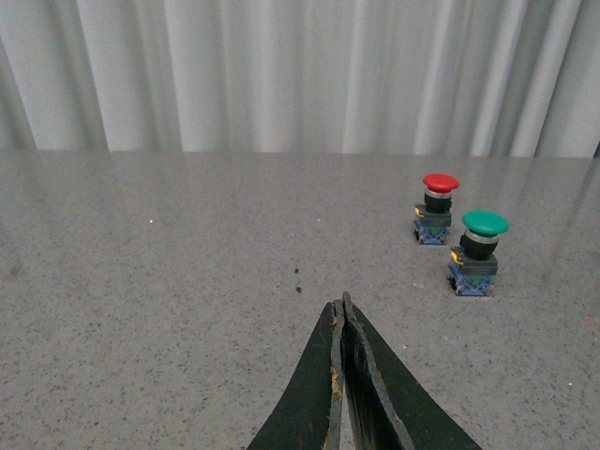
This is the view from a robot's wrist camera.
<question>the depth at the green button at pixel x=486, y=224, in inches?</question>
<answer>12.5in</answer>
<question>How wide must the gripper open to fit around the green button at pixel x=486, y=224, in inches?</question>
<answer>1.4in</answer>
